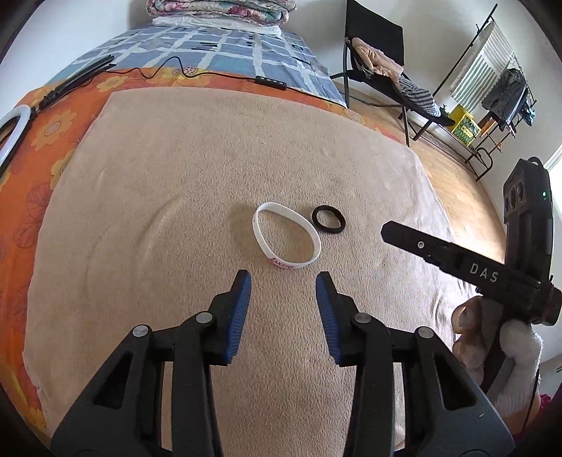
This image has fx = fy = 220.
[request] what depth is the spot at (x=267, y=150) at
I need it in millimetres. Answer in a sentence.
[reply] The spot at (x=267, y=150) appears at a camera distance of 263 millimetres.
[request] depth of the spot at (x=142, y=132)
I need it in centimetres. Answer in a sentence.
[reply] Along the camera's viewing axis, the spot at (x=142, y=132) is 21.2 centimetres out.
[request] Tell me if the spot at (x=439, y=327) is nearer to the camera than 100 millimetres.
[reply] no
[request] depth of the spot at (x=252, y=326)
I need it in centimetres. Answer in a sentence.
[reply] Looking through the camera, the spot at (x=252, y=326) is about 15.8 centimetres away.
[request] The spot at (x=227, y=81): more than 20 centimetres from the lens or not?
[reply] yes
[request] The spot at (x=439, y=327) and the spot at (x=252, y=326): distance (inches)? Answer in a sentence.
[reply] A string stretched from the spot at (x=439, y=327) to the spot at (x=252, y=326) would measure 10.4 inches.
